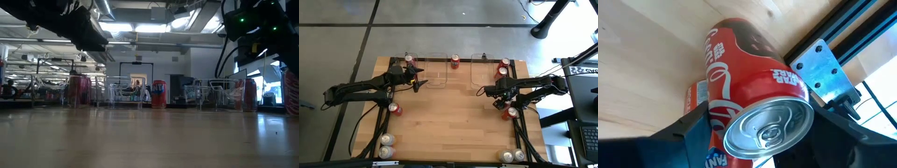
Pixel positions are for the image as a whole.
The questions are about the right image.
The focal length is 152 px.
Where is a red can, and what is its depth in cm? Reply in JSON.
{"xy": [752, 112], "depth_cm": 7.8}
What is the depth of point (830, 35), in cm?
18.2
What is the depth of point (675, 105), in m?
0.215
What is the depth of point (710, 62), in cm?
11.4
